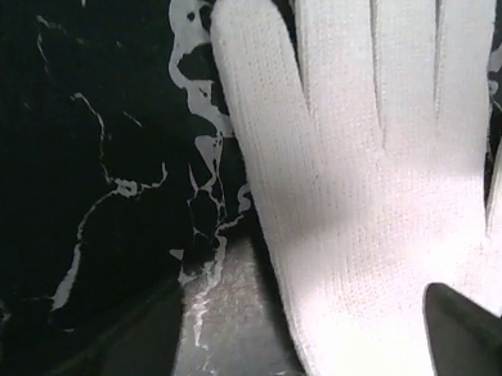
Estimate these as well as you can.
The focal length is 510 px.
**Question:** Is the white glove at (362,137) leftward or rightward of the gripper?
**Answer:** Right.

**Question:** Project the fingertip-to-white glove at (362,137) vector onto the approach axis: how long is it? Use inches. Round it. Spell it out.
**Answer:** Two inches.

